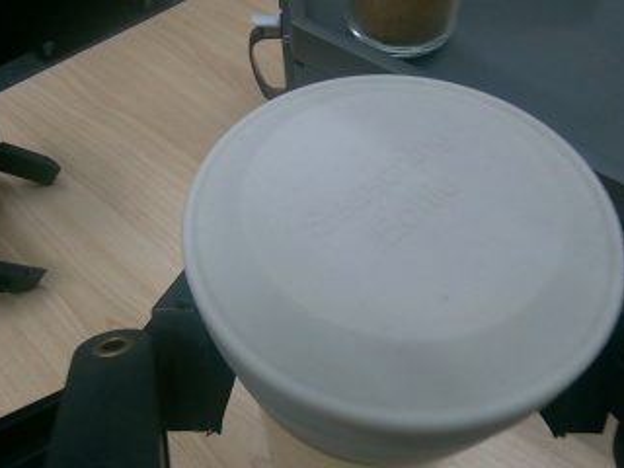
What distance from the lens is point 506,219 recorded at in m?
0.071

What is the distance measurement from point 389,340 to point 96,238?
287 mm

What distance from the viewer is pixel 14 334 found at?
0.255 m

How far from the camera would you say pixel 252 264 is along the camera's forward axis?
67 mm

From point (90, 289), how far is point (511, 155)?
0.269 m

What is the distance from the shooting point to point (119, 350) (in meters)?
0.075

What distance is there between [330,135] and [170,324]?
0.047 m

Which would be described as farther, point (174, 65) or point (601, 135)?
point (174, 65)

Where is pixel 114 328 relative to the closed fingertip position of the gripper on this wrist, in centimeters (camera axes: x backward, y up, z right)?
(-14.6, -5.0, -13.2)

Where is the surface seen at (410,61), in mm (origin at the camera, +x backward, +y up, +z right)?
(-209, 86, 49)

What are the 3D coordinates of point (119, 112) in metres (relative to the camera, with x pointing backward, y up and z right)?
(-0.380, 0.108, -0.169)

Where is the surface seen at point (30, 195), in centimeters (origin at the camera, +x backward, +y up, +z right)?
(-31.7, 2.8, -20.5)

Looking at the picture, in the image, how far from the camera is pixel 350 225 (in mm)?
71

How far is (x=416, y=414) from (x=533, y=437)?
0.215 m

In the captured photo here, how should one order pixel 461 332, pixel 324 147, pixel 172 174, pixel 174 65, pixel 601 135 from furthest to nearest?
pixel 174 65 > pixel 172 174 > pixel 601 135 > pixel 324 147 > pixel 461 332

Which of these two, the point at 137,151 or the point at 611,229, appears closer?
the point at 611,229

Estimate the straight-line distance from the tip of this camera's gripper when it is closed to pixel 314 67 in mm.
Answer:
126

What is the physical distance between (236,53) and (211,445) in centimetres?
35.9

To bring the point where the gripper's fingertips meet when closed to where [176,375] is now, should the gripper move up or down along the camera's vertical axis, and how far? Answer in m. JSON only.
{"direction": "down", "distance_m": 0.020}

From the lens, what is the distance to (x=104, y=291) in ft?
0.900

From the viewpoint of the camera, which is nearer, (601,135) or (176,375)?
(176,375)

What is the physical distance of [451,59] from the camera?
21.2 cm

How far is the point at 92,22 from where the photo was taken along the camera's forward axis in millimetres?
1432

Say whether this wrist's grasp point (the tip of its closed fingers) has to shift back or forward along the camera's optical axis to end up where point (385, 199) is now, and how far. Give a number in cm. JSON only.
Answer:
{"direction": "back", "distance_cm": 3.8}

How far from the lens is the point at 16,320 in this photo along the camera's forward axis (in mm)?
260

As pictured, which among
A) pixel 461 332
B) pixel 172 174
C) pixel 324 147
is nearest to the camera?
pixel 461 332
